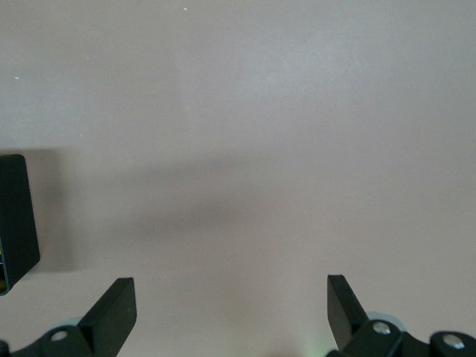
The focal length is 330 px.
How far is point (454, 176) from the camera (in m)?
0.629
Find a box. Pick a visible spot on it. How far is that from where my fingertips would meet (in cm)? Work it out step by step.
Where the fingertips would meet: pixel (232, 282), depth ≈ 16.4 cm
Box: pixel (11, 213), depth ≈ 56.7 cm
Forward = object depth − fingertip depth = 56.7 − 16.4 = 40.3 cm
Right of the fingertips ≈ -41.4 cm
Down from the fingertips ≈ 2.7 cm
Total distance = √(forward² + right² + down²) = √(40.3² + (-41.4)² + 2.7²) = 57.8 cm
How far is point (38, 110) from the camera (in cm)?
60.7
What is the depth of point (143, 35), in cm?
58.5
